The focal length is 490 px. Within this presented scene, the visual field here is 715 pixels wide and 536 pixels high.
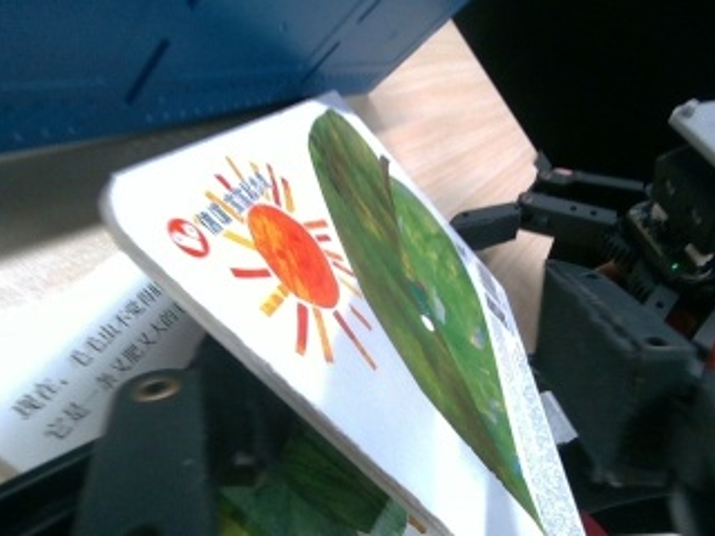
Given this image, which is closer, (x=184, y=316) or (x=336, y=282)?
(x=336, y=282)

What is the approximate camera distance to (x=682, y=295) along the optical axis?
206mm

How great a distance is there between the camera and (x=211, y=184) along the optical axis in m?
0.075

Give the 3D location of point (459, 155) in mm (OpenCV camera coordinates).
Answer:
(72, -80, 340)

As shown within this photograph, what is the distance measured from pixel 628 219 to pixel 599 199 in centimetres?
3.8

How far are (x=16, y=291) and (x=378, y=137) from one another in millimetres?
193

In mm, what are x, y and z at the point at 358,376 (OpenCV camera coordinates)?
(0, 17, 75)

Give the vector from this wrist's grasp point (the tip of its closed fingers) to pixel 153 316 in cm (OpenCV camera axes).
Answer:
(-6.3, 0.5, 0.6)

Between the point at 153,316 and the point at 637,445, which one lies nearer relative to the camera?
the point at 637,445

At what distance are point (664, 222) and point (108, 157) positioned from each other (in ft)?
0.722

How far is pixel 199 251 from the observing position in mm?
63

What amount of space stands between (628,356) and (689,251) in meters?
0.167

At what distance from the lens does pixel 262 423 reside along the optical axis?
0.074 metres

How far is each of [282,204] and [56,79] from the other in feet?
0.207

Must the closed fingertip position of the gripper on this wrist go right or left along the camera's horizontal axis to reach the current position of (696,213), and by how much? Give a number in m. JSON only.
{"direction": "right", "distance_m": 0.121}

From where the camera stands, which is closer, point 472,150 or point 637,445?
point 637,445

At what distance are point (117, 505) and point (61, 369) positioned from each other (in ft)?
0.238

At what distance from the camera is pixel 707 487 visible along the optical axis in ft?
0.194

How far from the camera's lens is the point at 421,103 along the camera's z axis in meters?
0.331

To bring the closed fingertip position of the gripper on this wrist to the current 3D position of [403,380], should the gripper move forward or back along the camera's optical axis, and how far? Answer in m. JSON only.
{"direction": "back", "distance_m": 0.029}

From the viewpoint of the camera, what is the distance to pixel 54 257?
0.117 metres

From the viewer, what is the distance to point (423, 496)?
0.227 ft

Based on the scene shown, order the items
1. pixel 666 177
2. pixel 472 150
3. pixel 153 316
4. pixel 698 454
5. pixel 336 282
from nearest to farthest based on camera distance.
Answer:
pixel 698 454, pixel 336 282, pixel 153 316, pixel 666 177, pixel 472 150

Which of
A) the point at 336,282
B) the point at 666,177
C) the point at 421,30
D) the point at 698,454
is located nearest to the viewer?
the point at 698,454

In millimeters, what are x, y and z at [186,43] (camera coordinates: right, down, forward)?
(-44, -58, 125)

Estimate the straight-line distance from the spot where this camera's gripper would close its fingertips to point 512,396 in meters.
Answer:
0.038

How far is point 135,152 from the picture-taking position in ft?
0.480
